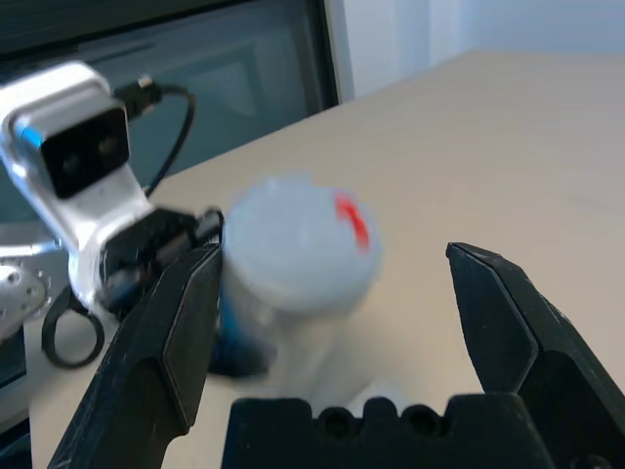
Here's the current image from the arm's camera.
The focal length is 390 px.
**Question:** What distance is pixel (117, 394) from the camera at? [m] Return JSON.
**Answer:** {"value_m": 0.068}

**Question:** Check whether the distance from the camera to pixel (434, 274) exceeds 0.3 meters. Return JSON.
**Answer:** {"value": true}

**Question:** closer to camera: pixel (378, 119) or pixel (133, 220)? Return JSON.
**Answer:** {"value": "pixel (133, 220)"}

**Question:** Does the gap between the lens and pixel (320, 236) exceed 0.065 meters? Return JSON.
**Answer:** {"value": true}

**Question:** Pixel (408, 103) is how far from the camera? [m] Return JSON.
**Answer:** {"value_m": 0.897}

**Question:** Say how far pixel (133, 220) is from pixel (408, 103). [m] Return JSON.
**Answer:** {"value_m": 0.818}

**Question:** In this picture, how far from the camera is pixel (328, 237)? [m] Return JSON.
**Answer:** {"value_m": 0.134}

